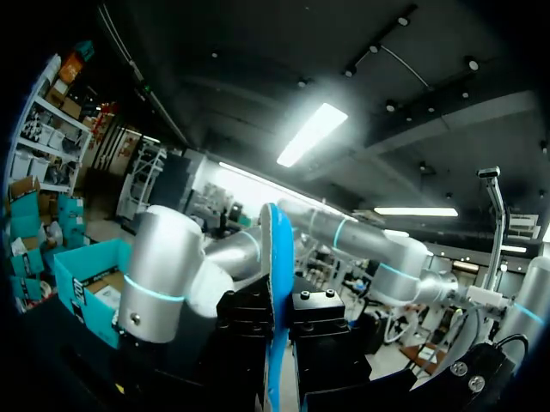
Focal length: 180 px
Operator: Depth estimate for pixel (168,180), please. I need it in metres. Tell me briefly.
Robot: The range from the camera to pixel (168,180) is 1.70 meters.
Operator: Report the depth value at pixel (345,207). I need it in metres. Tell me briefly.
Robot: The image puts pixel (345,207) at a depth of 4.80 meters.
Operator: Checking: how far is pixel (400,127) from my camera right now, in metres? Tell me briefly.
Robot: Measured from the camera, pixel (400,127) is 1.70 meters away.
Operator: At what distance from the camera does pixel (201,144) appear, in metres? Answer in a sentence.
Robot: From the viewpoint of this photo, pixel (201,144) is 4.26 meters away.
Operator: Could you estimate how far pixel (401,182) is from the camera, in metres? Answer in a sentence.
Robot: From the viewpoint of this photo, pixel (401,182) is 2.94 meters away.
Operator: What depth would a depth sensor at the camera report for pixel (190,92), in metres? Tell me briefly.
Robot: The distance from the camera to pixel (190,92) is 2.63 meters.
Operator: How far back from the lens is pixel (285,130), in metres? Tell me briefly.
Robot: The z-distance from the camera to pixel (285,130) is 3.06 meters.
